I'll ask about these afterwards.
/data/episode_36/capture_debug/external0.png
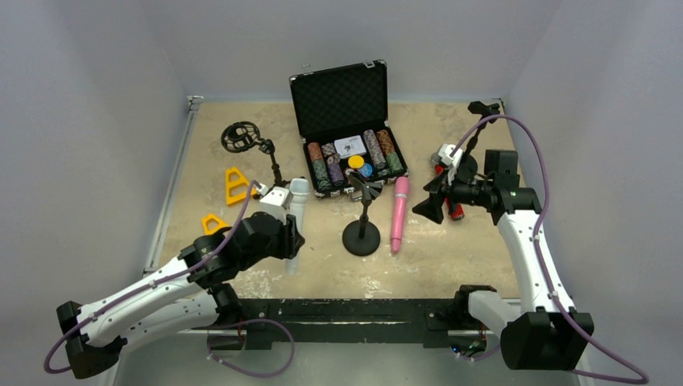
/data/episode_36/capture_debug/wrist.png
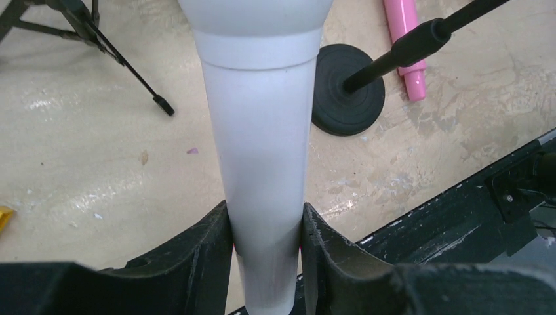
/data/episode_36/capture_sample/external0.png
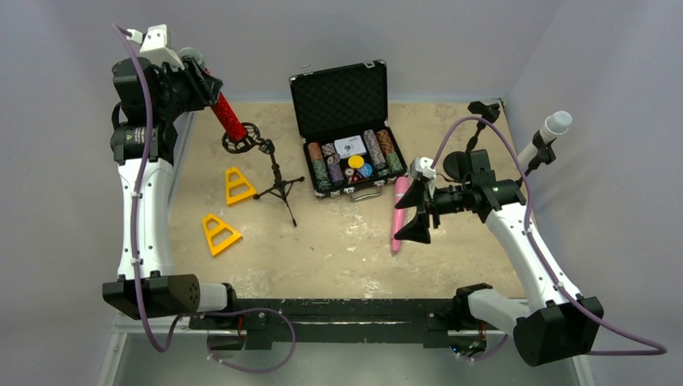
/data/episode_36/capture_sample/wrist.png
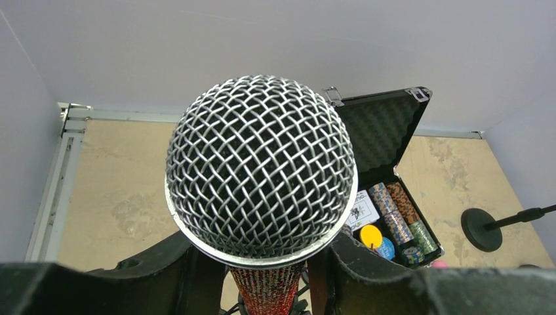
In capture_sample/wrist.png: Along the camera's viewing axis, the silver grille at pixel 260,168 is 6.5 cm out.
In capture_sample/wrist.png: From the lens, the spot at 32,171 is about 46.4 cm away.
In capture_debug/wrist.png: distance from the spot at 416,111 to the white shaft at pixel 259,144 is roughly 34.4 cm
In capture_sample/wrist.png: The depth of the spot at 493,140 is 89.9 cm.
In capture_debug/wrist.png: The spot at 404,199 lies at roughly 35.6 cm from the camera.
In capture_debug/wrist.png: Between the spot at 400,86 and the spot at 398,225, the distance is 17.7 cm.
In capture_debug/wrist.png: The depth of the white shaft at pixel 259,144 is 8.7 cm.
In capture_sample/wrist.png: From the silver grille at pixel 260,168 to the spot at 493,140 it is 108.2 cm.
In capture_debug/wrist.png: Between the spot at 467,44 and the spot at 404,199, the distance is 25.3 cm.
